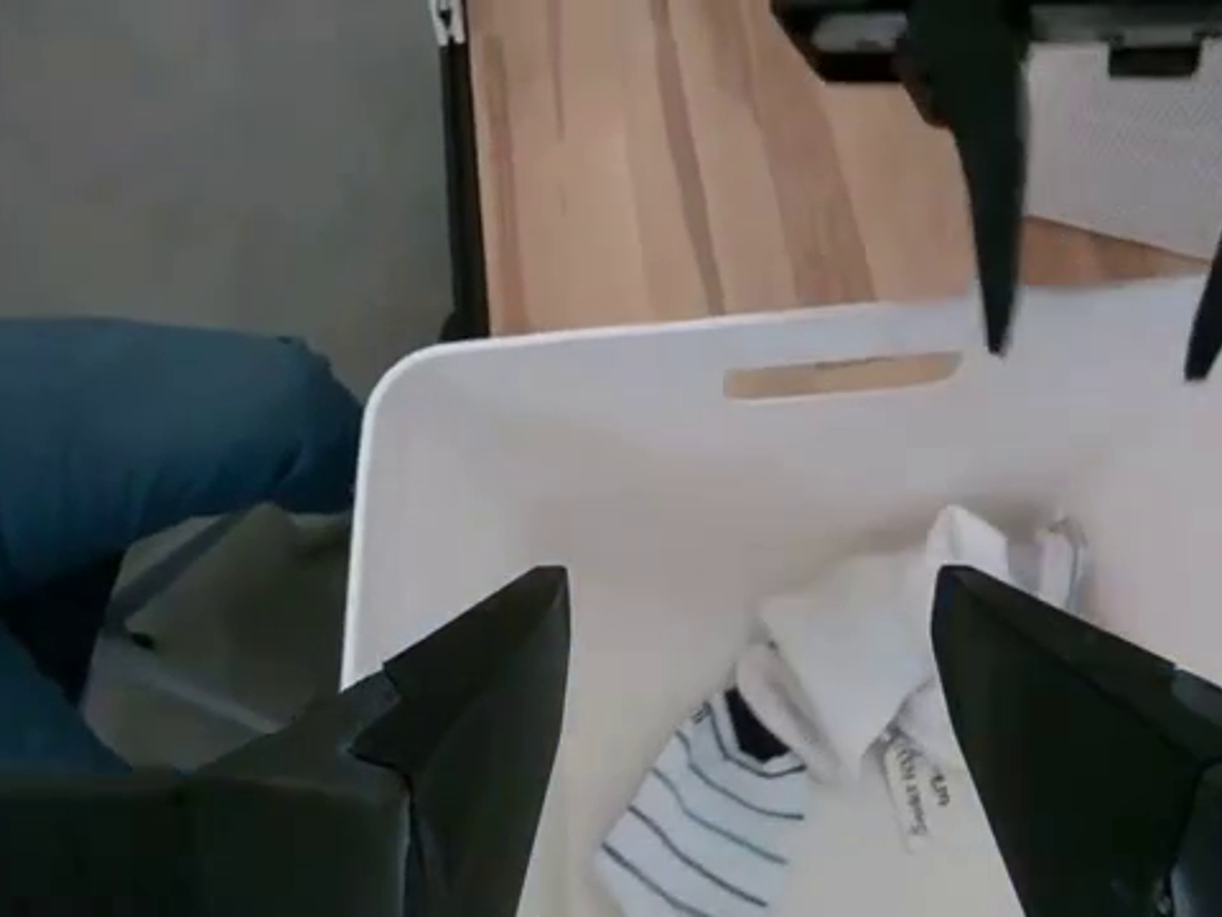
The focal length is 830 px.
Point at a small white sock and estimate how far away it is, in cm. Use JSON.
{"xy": [693, 852], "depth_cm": 39.4}
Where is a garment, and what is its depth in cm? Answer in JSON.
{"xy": [59, 434], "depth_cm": 63.7}
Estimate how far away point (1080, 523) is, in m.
0.38
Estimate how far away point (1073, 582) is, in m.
0.39
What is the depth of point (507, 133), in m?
0.55
